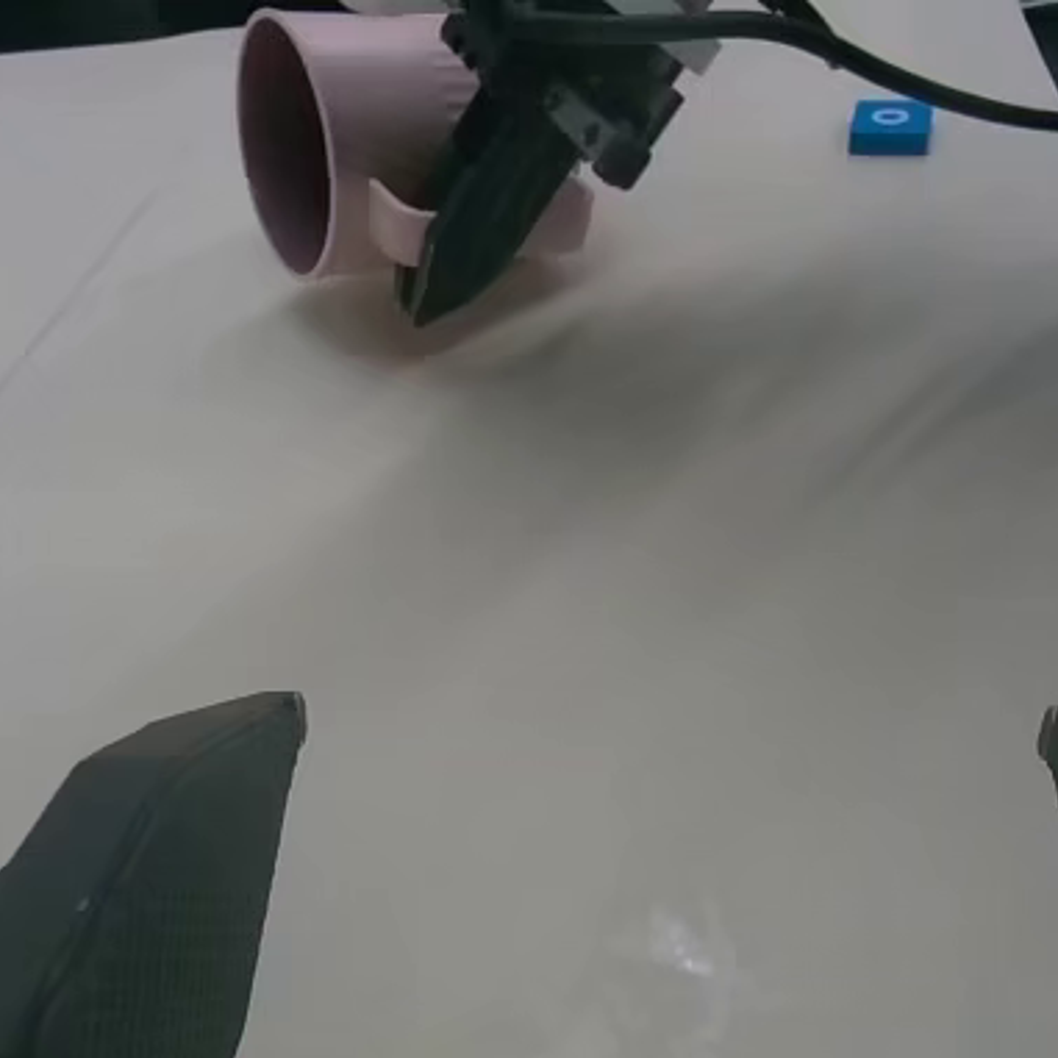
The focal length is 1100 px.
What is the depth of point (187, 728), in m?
0.084
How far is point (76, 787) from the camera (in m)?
0.075
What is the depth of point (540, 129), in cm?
31.1
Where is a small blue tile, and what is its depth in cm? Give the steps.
Position in the image: (889, 126)
Edge pixels: (851, 127), (928, 127)
Size in the image = 928 - 851 = 77 px
Actual size ≈ 3.1 cm
Depth = focal length × actual size / size in the image = 1100 × 3.1 / 77 = 44.3 cm
